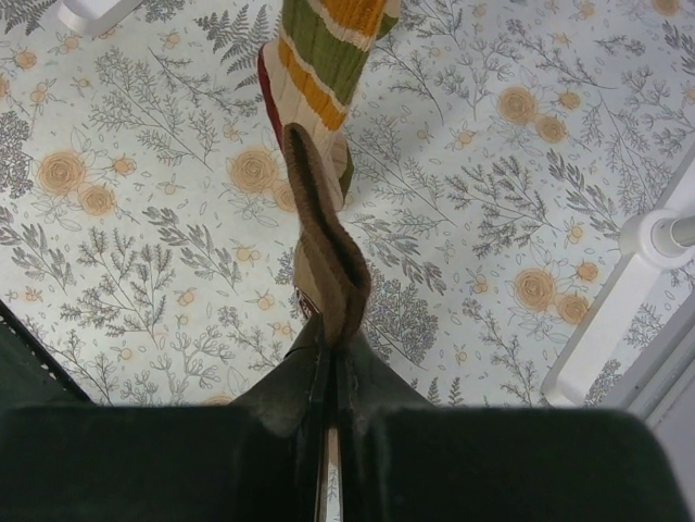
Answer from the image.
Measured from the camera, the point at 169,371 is 39.4 cm away.
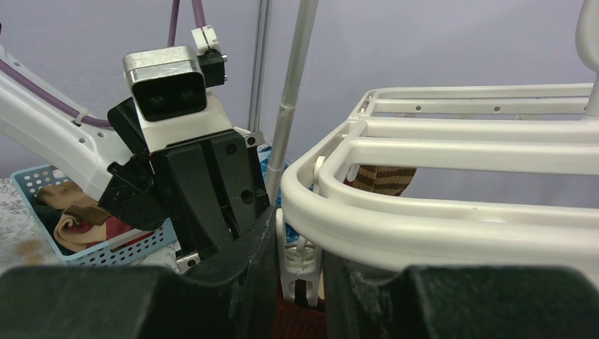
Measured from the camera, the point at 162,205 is 30.2 cm away.
